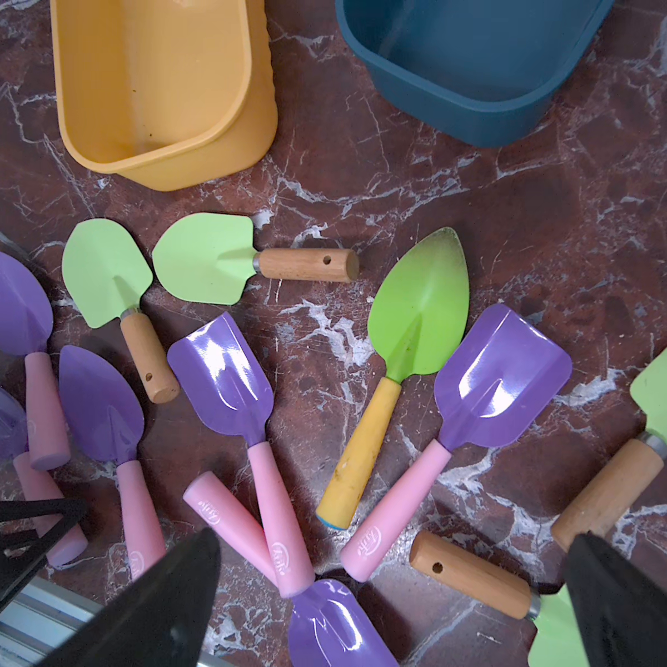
From the fingertips, how far forward (along the gripper axis) is the yellow handle at (337, 508)? Report lengths in m. No need to be exact. Answer in JSON. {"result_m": 0.12}
does the tool need to go right to center on the yellow handle at (337, 508)
Answer in JSON. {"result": false}
Say the depth of the purple shovel at (503, 373). Report lengths in m. No need to be exact. Answer in JSON. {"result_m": 0.26}
What's the horizontal offset of the purple shovel at (503, 373) from the tool tip in this view? Report lengths in m. No need to be exact. Answer in JSON. Use signs: + is right. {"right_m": 0.08}
